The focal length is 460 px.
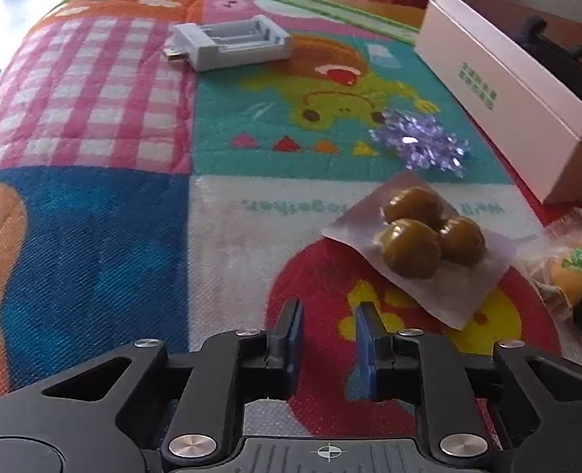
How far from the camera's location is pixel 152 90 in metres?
0.26

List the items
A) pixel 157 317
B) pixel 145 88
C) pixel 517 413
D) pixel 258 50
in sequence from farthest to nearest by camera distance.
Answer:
pixel 258 50 → pixel 145 88 → pixel 157 317 → pixel 517 413

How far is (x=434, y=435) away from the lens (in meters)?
0.07

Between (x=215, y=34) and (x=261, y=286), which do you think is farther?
(x=215, y=34)

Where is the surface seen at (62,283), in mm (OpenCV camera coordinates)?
(-87, 19, 160)

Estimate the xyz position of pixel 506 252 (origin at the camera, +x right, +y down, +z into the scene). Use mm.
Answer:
(108, 9, 214)

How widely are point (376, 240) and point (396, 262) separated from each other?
1.6 centimetres

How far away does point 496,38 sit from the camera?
10.45 inches

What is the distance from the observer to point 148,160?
21.6cm

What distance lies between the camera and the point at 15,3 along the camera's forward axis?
163.1 cm

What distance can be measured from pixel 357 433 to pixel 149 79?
236mm

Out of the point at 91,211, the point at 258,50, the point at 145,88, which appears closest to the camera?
the point at 91,211

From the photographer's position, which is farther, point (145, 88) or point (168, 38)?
point (168, 38)

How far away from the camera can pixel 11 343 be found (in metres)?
0.14

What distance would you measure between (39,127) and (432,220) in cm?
21.0

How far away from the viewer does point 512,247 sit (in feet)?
0.72

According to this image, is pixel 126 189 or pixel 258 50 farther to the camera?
pixel 258 50

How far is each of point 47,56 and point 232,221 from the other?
20.8 cm

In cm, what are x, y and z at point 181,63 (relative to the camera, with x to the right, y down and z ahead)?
(-7.6, -11.6, 29.3)

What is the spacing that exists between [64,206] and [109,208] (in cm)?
2.1

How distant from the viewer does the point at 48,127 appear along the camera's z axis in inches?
8.65

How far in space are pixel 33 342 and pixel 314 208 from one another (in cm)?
13.7

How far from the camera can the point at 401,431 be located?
144 mm
